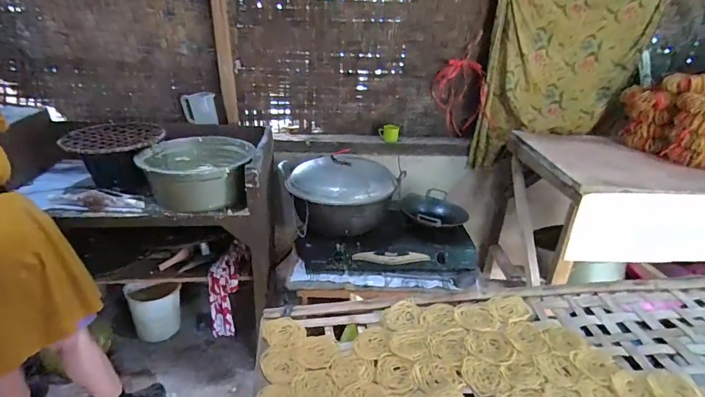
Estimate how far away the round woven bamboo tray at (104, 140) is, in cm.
153.1
